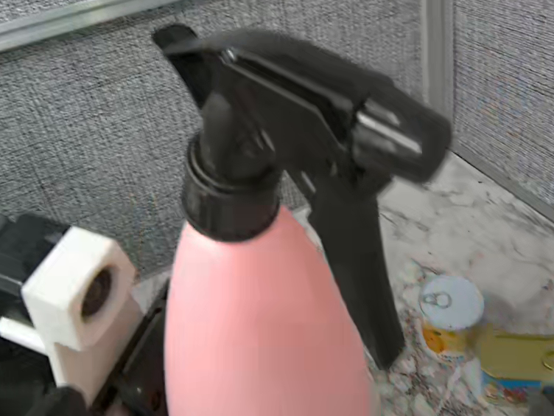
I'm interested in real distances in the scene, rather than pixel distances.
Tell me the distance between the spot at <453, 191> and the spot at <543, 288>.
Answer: About 22.5 centimeters apart.
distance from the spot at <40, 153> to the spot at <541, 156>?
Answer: About 75.7 centimeters, straight-line.
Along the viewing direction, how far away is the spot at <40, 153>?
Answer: Looks like 73.4 centimeters.
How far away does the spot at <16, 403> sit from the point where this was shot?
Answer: Its depth is about 31.2 centimeters.
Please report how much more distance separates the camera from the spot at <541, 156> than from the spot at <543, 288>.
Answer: Depth difference is 10.1 centimeters.
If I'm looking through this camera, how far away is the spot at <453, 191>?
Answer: Close to 82.9 centimeters.
